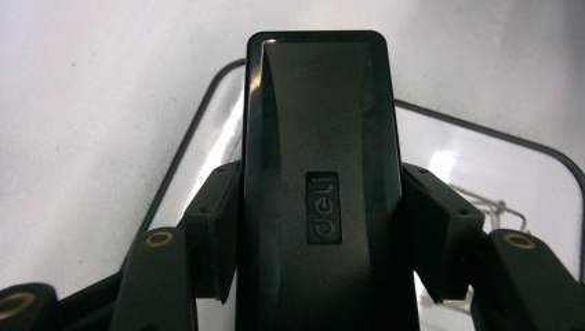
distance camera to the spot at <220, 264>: 6.7 centimeters.
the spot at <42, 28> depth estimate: 14.9 centimeters.
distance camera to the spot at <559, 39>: 14.2 centimeters.
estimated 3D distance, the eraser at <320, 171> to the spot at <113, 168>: 9.6 centimeters.
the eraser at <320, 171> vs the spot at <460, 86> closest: The eraser at <320, 171>.
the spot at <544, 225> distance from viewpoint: 11.6 centimeters.
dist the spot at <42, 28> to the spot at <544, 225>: 24.4 centimeters.
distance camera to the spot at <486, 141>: 12.6 centimeters.
